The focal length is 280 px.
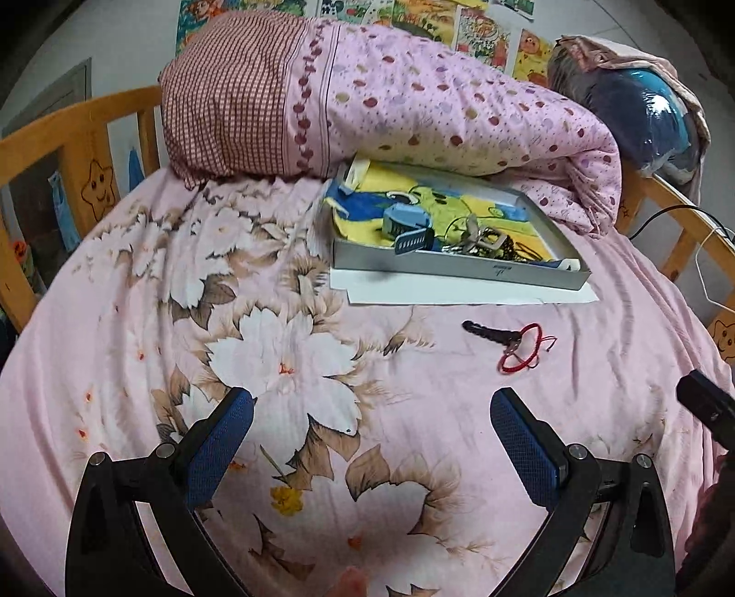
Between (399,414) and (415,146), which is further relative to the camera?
(415,146)

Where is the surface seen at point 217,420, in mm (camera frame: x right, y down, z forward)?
(-51, 38, 80)

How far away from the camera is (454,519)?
0.419 ft

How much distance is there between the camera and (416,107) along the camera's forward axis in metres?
0.326

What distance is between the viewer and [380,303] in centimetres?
25.4

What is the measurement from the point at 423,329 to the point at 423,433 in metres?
0.095

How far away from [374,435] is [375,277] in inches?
6.37

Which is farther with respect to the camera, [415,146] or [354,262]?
[415,146]

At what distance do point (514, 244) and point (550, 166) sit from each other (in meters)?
0.280

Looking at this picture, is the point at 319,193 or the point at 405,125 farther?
the point at 319,193

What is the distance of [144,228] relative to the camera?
255 mm

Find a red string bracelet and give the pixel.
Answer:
(521, 349)

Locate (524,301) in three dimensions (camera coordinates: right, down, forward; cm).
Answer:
(17.7, -0.8, 28.7)

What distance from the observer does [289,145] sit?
0.356 metres

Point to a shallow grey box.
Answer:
(459, 269)

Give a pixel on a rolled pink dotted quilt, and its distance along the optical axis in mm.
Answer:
[390, 97], 322 mm

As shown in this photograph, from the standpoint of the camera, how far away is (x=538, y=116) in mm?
324

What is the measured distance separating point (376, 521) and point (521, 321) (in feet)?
0.762

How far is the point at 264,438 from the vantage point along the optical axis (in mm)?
154

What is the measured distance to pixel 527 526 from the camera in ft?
0.402

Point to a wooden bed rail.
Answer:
[78,138]

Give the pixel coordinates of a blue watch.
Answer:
(406, 228)
